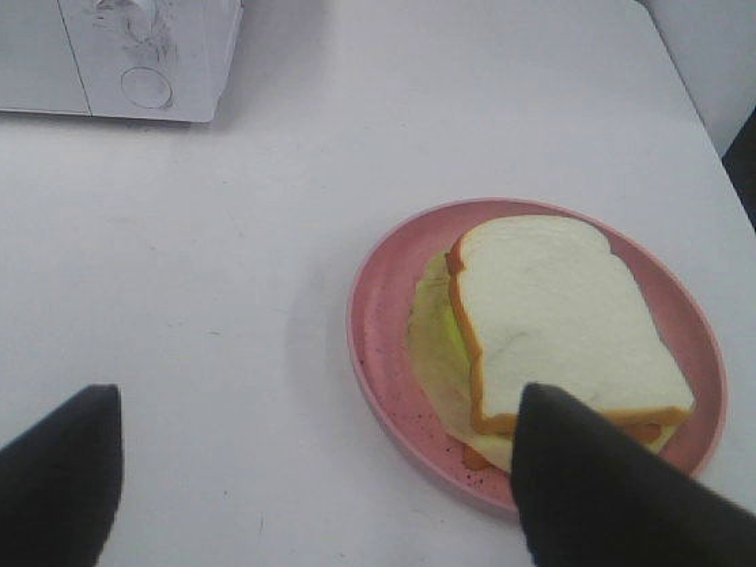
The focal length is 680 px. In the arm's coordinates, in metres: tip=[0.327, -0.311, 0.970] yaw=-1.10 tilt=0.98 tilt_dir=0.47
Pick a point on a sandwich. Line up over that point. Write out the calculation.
Sandwich: at (530, 299)
Going straight down, the gripper lands: below the picture
Offset right in the picture ~ 0.123 m
Offset up in the picture ~ 0.151 m
Picture right, in the arm's axes = (cos(yaw), sin(yaw)) = (cos(-1.10), sin(-1.10)) = (0.454, -0.891)
Picture up, in the arm's axes = (-sin(yaw), cos(yaw)) = (0.891, 0.454)
Move = offset right * picture right + offset up * picture up = 0.123 * (0.454, -0.891) + 0.151 * (0.891, 0.454) = (0.190, -0.041) m
Target = tip + move = (0.327, -0.311) + (0.190, -0.041) = (0.517, -0.352) m
Length of the move = sqrt(0.190**2 + (-0.041)**2) = 0.194 m
Lined up to begin with (within 0.02 m)? 0.194 >= 0.02, so no
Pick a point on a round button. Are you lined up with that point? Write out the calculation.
Round button: at (147, 89)
Going straight down, the gripper lands: below the picture
Offset right in the picture ~ -0.116 m
Offset up in the picture ~ 0.342 m
Picture right, in the arm's axes = (cos(yaw), sin(yaw)) = (cos(-1.10), sin(-1.10)) = (0.454, -0.891)
Picture up, in the arm's axes = (-sin(yaw), cos(yaw)) = (0.891, 0.454)
Move = offset right * picture right + offset up * picture up = -0.116 * (0.454, -0.891) + 0.342 * (0.891, 0.454) = (0.252, 0.259) m
Target = tip + move = (0.327, -0.311) + (0.252, 0.259) = (0.579, -0.052) m
Length of the move = sqrt(0.252**2 + 0.259**2) = 0.361 m
Lined up (within 0.02 m)? 0.361 >= 0.02, so no
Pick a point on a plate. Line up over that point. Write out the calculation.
Plate: at (382, 293)
Going straight down, the gripper lands: below the picture
Offset right in the picture ~ 0.049 m
Offset up in the picture ~ 0.183 m
Picture right, in the arm's axes = (cos(yaw), sin(yaw)) = (cos(-1.10), sin(-1.10)) = (0.454, -0.891)
Picture up, in the arm's axes = (-sin(yaw), cos(yaw)) = (0.891, 0.454)
Move = offset right * picture right + offset up * picture up = 0.049 * (0.454, -0.891) + 0.183 * (0.891, 0.454) = (0.185, 0.039) m
Target = tip + move = (0.327, -0.311) + (0.185, 0.039) = (0.512, -0.272) m
Length of the move = sqrt(0.185**2 + 0.039**2) = 0.189 m
Lined up to begin with (within 0.02 m)? 0.189 >= 0.02, so no
